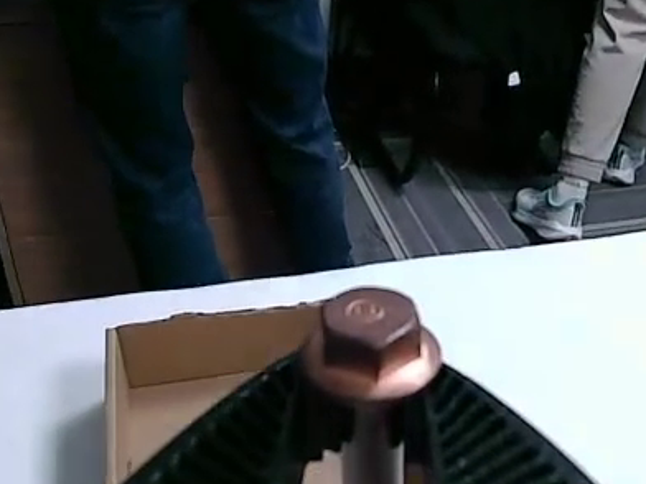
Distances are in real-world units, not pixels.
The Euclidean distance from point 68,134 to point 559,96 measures 120 cm.
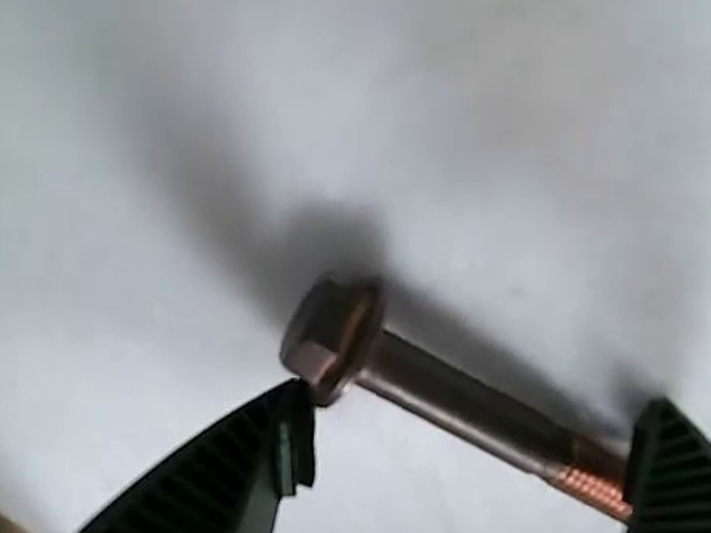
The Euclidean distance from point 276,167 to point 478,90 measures 3 cm.
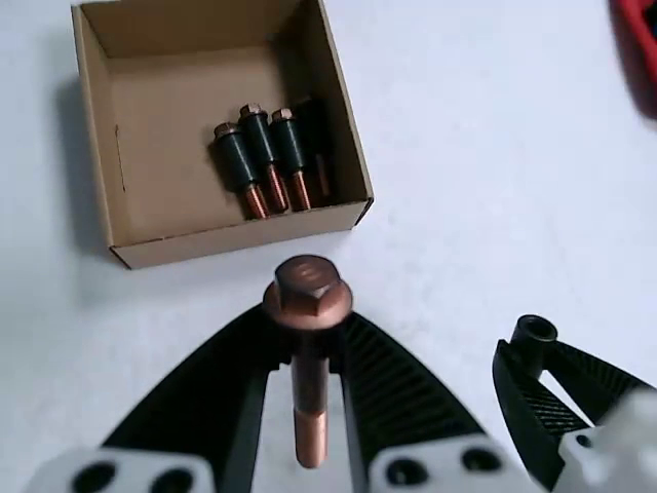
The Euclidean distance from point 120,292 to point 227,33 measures 20 cm.
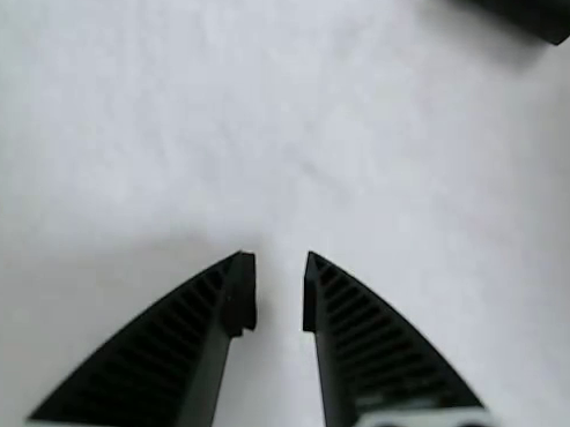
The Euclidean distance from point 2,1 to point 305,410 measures 14 cm.
